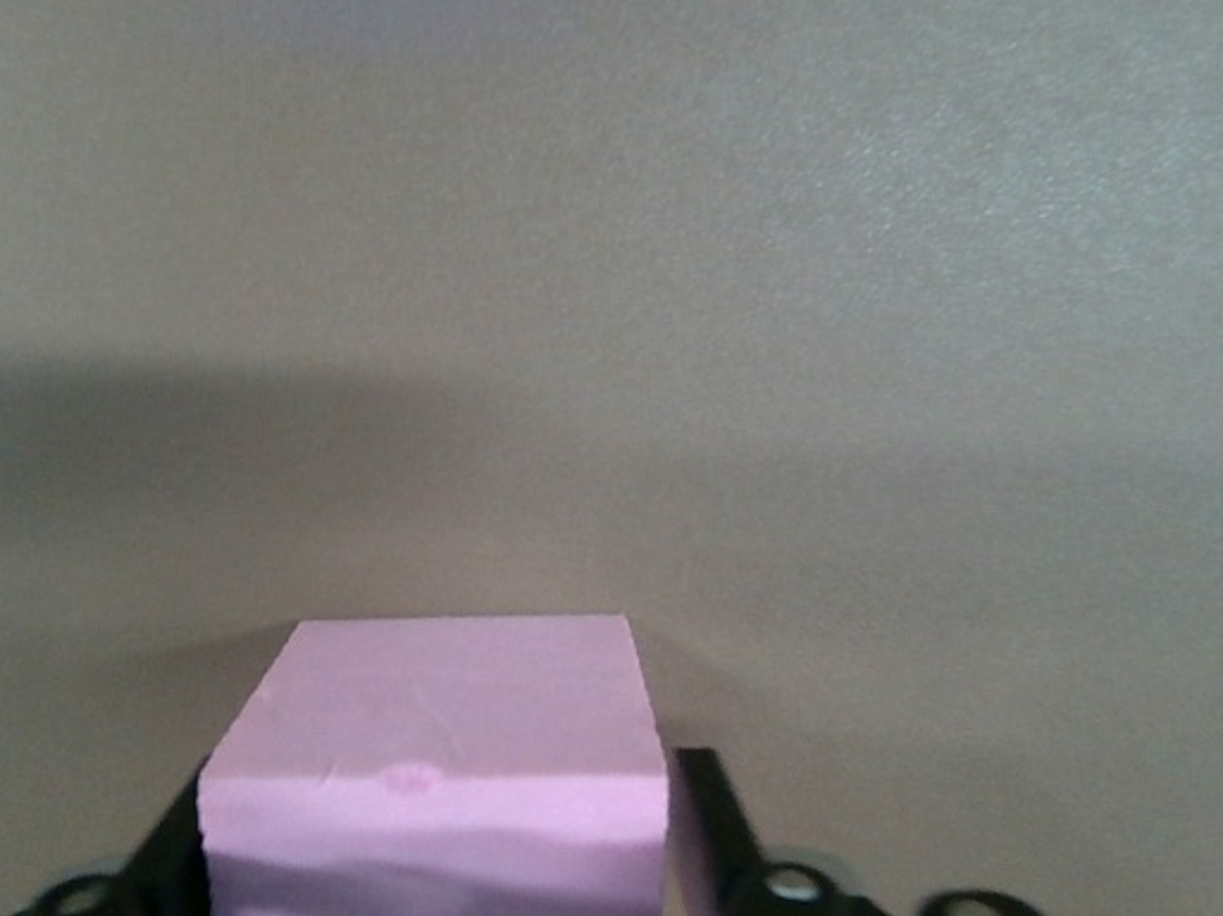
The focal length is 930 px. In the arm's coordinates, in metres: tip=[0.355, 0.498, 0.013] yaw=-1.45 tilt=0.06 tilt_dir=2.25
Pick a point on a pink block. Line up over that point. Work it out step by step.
Pink block: at (432, 797)
Spot straight below the gripper: (464, 778)
Error right in the picture ~ 0.001 m
Error up in the picture ~ 0.022 m (measured in the arm's xy plane; from this camera angle, the point appears below the landing spot)
Picture right, in the arm's axes = (cos(yaw), sin(yaw)) = (cos(-1.45), sin(-1.45)) = (0.121, -0.993)
Picture up, in the arm's axes = (-sin(yaw), cos(yaw)) = (0.993, 0.121)
Move = error right * picture right + error up * picture up = 0.001 * (0.121, -0.993) + 0.022 * (0.993, 0.121) = (0.022, 0.002) m
Goal = tip + move = (0.355, 0.498) + (0.022, 0.002) = (0.377, 0.500) m
Distance to move = sqrt(0.022**2 + 0.002**2) = 0.022 m
Already lined up (within 0.02 m)? 0.022 >= 0.02, so no
